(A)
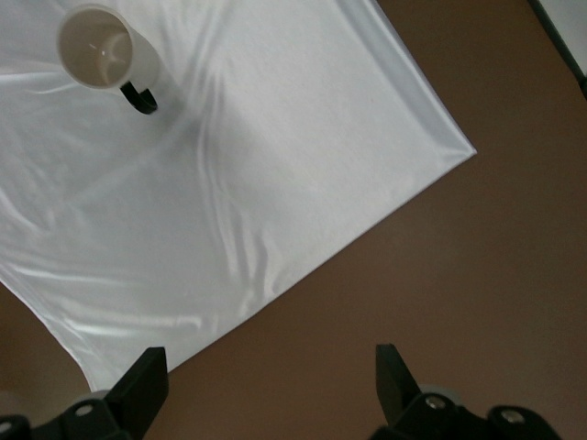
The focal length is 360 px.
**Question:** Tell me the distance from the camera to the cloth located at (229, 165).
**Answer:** The depth is 52 cm.

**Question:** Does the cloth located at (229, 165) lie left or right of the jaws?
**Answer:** Left, as far as I can tell.

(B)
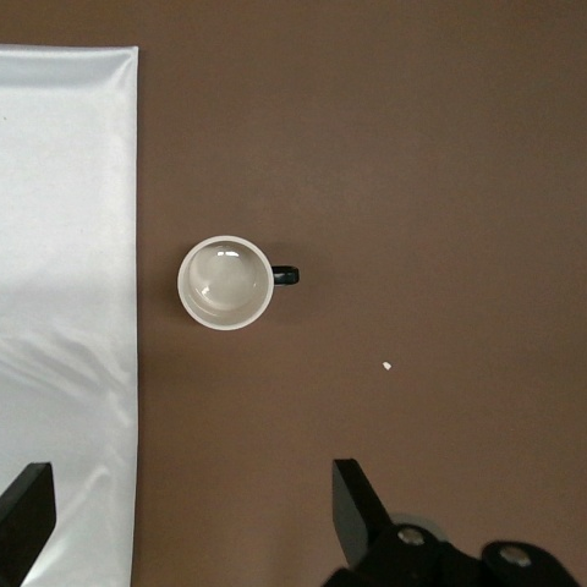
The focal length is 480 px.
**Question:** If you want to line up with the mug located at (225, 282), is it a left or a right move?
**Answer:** Confirmed: right.

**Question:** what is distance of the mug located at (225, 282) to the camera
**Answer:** Roughly 55 cm.

